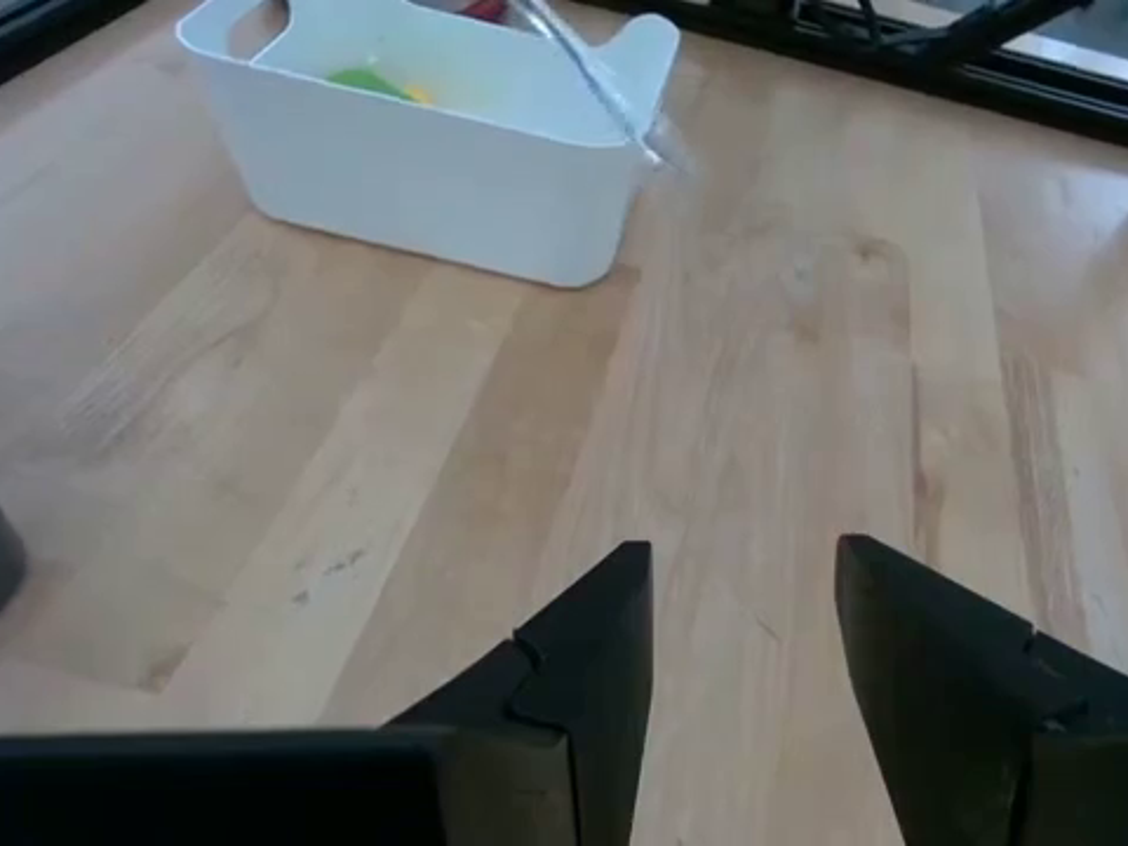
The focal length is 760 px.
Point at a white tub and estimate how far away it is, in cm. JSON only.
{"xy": [419, 175], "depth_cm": 32.5}
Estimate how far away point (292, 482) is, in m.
0.275
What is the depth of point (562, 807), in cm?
5.5
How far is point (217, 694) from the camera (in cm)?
22.7
